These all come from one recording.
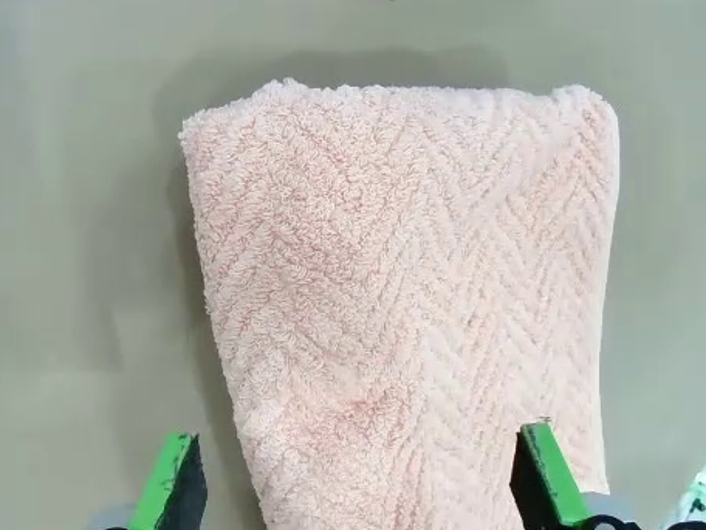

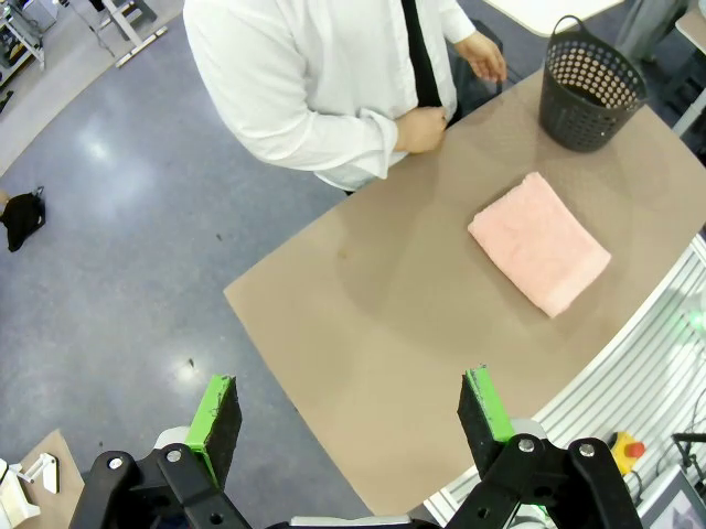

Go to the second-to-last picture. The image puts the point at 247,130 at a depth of 17.2 cm.
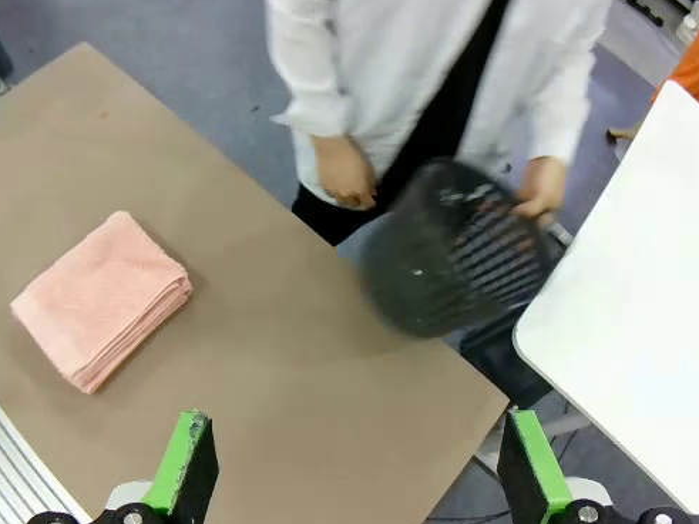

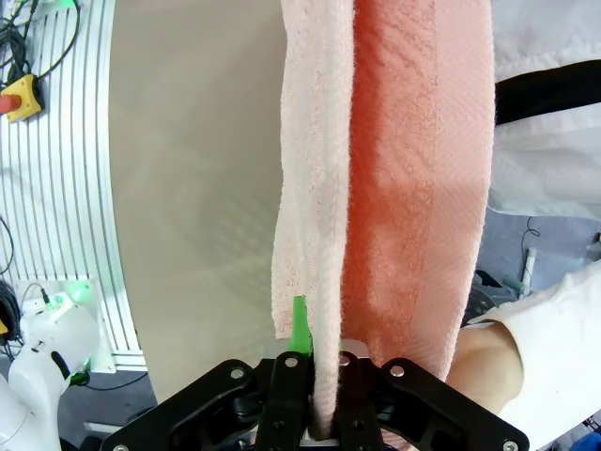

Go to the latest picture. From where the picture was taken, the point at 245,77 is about 45.5 cm away.
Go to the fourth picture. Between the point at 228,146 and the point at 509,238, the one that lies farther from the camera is the point at 509,238.
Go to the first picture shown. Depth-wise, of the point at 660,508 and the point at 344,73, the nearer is the point at 344,73.
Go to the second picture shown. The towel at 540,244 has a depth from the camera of 72.4 cm.
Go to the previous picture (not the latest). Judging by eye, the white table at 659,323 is 96.6 cm from the camera.
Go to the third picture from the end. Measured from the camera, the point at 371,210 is 85.2 cm away.
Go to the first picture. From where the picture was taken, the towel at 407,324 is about 19.0 cm away.
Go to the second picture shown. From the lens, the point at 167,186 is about 203.7 cm away.
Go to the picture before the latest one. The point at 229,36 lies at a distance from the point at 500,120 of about 193.3 cm.
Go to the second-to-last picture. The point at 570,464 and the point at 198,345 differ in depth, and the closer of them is the point at 198,345.
